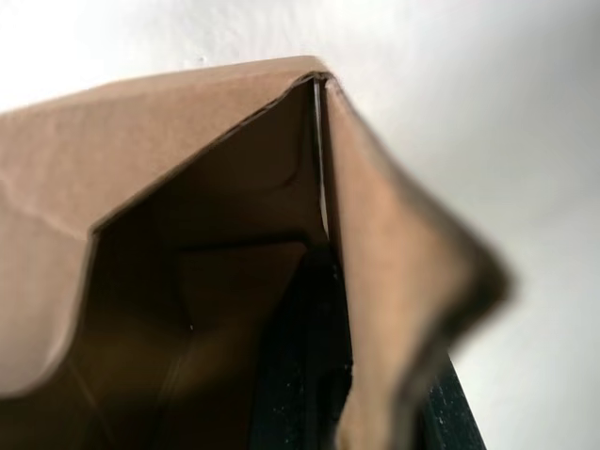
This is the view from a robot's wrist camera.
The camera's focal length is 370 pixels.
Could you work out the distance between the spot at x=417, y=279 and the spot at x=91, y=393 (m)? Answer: about 0.071 metres
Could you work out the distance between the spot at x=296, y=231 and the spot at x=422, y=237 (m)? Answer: about 0.037 metres
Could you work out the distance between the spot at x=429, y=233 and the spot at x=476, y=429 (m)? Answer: about 0.038 metres
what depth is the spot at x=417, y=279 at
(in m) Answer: about 0.064 metres
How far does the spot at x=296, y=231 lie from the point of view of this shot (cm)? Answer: about 10.1 centimetres
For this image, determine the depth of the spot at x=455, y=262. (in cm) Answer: about 9.3 centimetres
